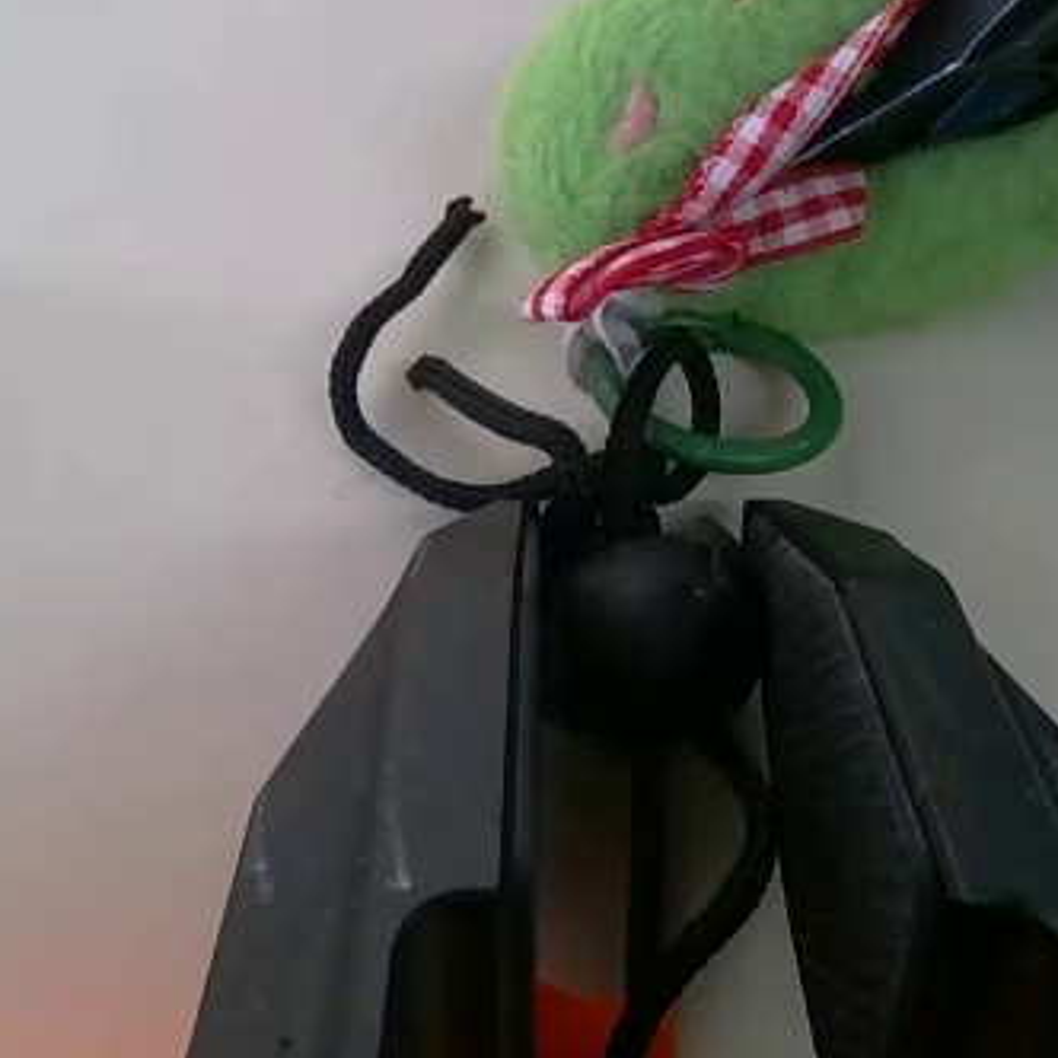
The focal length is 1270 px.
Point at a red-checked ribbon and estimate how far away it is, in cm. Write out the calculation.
Position in the image: (753, 208)
Endpoints: (745, 113), (850, 237)
Span in pixels = √((850 - 745)² + (237 - 113)²) = 162 px
Physical span ≈ 1.5 cm
Depth = focal length · physical span / span in pixels = 1270 · 1.5 / 162 = 11.8 cm
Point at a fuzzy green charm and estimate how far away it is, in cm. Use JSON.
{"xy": [651, 65], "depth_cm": 11.0}
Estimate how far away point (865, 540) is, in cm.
8.8
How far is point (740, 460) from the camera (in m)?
0.108
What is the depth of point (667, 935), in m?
0.093
